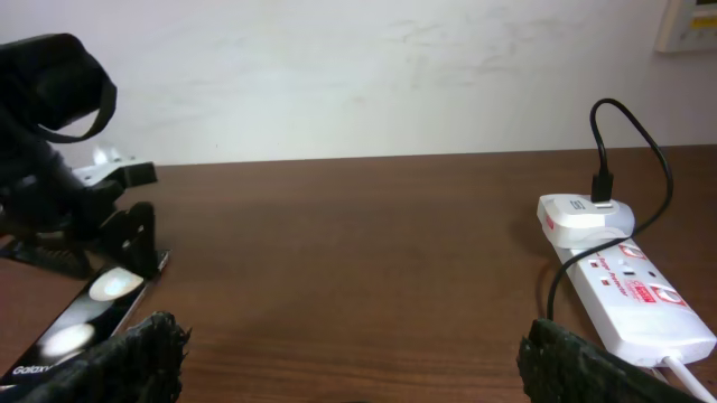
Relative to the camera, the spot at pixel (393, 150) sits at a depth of 61.6 centimetres.
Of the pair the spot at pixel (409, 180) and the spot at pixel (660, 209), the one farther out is the spot at pixel (409, 180).
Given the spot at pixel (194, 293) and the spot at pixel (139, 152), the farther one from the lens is the spot at pixel (139, 152).
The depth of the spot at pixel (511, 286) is 33.3 centimetres.
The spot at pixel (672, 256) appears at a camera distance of 34.8 centimetres.
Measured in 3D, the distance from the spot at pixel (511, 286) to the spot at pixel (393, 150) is 33.5 centimetres.
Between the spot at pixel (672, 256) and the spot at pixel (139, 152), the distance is 79.7 centimetres.
